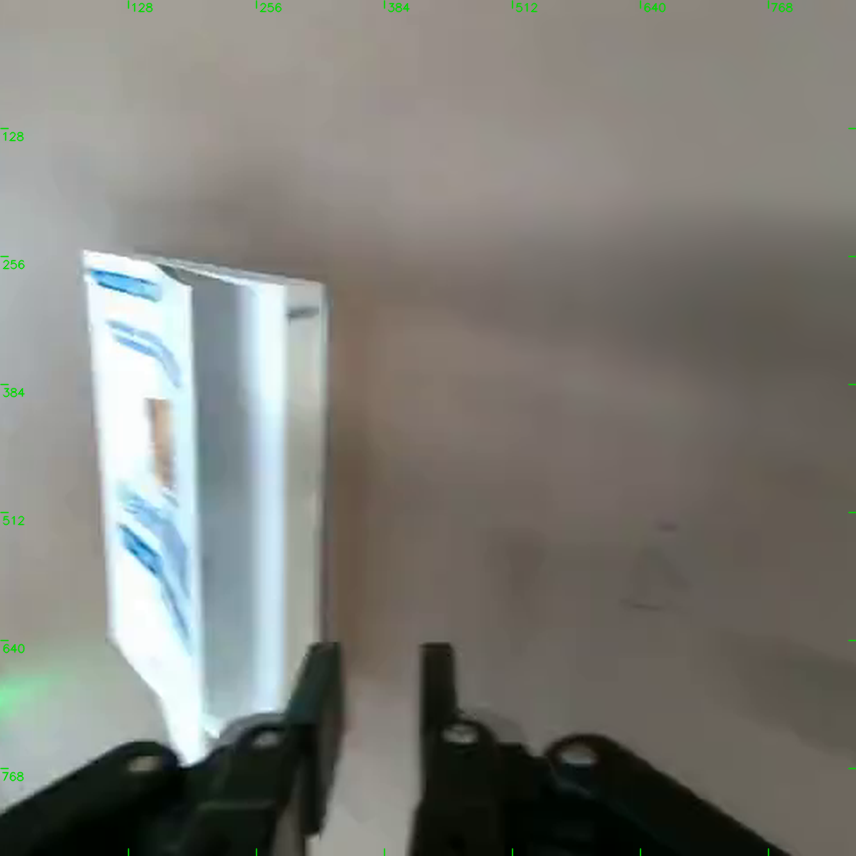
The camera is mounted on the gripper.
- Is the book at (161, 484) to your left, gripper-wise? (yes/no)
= yes
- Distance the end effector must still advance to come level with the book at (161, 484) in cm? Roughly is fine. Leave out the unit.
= 18
